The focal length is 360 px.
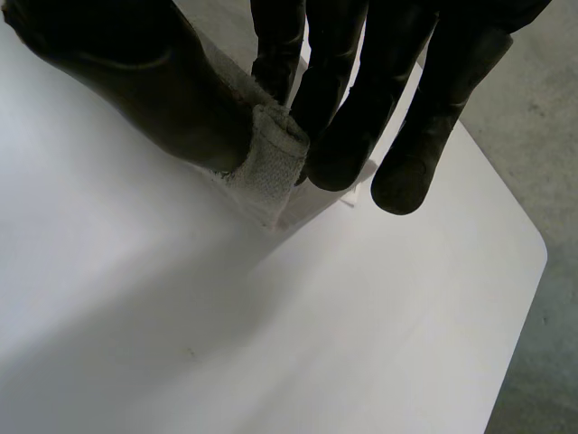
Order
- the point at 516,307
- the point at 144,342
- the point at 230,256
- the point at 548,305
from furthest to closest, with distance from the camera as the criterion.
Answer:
1. the point at 548,305
2. the point at 516,307
3. the point at 230,256
4. the point at 144,342

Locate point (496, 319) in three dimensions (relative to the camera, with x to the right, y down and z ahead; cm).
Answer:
(27.6, 13.8, 46.2)

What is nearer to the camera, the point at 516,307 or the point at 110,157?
the point at 110,157

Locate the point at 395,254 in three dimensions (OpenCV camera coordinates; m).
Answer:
(0.121, 0.045, 0.395)

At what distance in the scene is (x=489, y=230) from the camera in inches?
21.52

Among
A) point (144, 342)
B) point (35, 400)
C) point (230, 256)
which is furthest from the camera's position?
point (230, 256)

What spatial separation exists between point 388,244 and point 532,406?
0.727 metres

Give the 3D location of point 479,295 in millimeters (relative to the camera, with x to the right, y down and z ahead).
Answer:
(251, 106, 460)

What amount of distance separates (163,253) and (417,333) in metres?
0.269

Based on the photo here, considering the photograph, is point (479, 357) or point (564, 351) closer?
point (479, 357)

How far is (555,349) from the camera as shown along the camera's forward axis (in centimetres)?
72.0

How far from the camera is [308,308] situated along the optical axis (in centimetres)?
30.7

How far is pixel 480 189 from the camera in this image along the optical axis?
591 millimetres

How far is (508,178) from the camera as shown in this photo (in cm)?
66.3

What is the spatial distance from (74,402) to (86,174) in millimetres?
144

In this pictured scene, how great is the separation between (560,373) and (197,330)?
0.833 meters

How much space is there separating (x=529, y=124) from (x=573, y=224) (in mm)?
194

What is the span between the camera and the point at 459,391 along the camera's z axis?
1.226 ft

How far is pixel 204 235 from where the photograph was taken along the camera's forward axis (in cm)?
28.0

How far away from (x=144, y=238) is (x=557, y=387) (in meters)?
0.908

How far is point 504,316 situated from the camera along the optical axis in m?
0.477

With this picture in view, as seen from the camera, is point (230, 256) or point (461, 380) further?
point (461, 380)

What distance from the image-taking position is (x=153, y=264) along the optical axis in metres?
0.251
